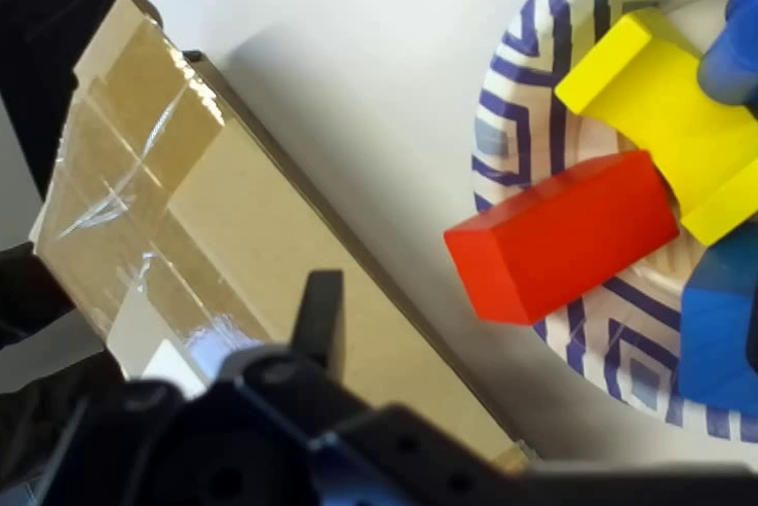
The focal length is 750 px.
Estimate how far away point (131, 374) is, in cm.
34.0
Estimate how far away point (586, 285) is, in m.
0.21
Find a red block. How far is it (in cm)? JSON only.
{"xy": [563, 235], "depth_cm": 20.4}
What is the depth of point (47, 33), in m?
1.60
